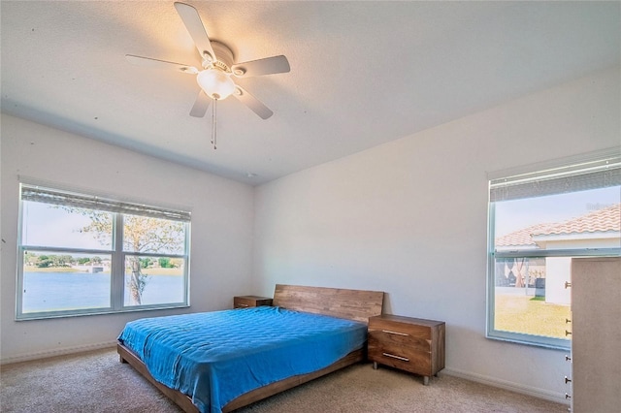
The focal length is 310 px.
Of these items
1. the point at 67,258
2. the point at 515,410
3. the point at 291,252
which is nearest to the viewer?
the point at 515,410

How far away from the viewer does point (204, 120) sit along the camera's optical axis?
3.41m

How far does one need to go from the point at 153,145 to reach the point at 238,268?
2.54 meters

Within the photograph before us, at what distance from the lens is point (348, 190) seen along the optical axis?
4.37 metres

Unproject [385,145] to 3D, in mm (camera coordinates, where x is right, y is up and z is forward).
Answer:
(957, 772, 3965)

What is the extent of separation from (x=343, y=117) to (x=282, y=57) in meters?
1.49

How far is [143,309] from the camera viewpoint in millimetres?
4359

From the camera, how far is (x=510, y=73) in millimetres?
2521

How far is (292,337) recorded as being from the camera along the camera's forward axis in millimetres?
2820

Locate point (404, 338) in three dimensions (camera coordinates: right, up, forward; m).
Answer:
(0.93, -1.32, 3.09)

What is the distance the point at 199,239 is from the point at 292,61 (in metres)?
3.59

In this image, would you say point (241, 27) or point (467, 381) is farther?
point (467, 381)

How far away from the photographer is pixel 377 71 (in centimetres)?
249

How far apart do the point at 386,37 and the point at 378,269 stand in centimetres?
265

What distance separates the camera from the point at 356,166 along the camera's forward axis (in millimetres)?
4289

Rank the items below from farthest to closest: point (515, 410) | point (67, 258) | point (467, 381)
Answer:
point (67, 258), point (467, 381), point (515, 410)

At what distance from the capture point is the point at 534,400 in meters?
2.56

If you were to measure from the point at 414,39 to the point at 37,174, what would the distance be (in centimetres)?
421

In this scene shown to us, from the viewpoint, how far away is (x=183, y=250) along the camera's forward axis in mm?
4977

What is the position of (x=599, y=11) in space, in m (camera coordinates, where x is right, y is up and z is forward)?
(1.77, 1.20, 1.91)

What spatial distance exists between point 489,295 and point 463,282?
0.83ft

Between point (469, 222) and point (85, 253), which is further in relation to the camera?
point (85, 253)

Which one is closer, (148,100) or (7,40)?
(7,40)
